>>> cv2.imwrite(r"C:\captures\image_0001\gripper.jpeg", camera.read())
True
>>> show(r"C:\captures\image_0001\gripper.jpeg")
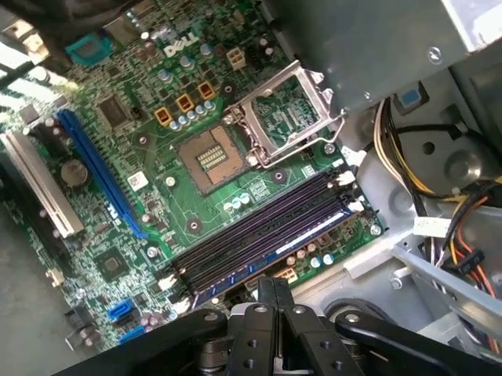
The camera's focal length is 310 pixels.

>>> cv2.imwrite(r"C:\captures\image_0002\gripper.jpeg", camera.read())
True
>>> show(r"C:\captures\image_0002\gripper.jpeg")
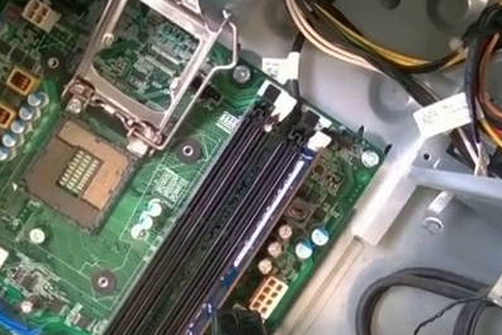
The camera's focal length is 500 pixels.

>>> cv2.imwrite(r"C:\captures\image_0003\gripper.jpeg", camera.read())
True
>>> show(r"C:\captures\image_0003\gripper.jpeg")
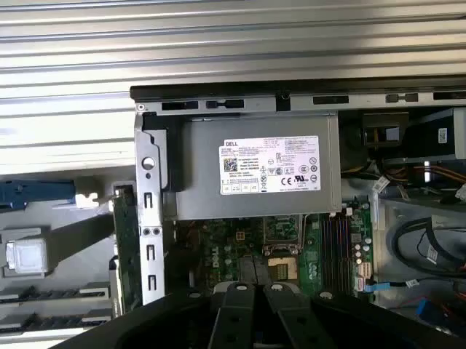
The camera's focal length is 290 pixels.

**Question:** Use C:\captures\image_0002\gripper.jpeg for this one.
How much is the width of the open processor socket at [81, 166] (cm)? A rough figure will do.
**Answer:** Roughly 4 cm.

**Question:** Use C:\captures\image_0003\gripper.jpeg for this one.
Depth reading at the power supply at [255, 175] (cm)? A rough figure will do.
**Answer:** Roughly 22 cm.

